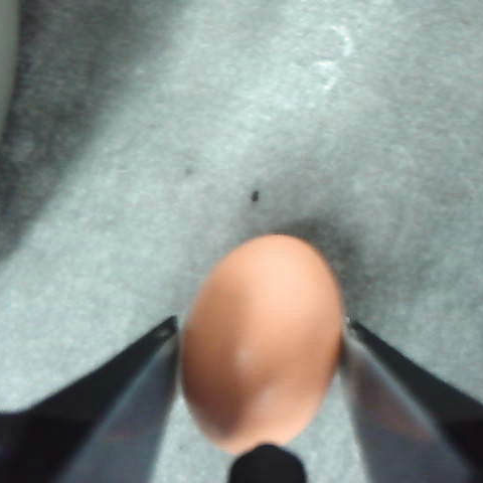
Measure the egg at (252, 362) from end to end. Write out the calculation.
True size ≈ 5.7 cm
Edges: (217, 446), (305, 242)
Size in pixels = √((305 - 217)² + (446 - 242)²) = 222 px
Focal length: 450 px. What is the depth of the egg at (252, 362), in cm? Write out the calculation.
Distance from the camera = focal length · true size / size in pixels = 450 · 5.7 / 222 = 11.6 cm
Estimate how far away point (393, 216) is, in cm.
14.5
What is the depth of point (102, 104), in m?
0.159
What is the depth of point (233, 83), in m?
0.154
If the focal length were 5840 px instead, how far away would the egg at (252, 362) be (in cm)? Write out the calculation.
Distance from the camera = focal length · true size / size in pixels = 5840 · 5.7 / 222 = 149.9 cm
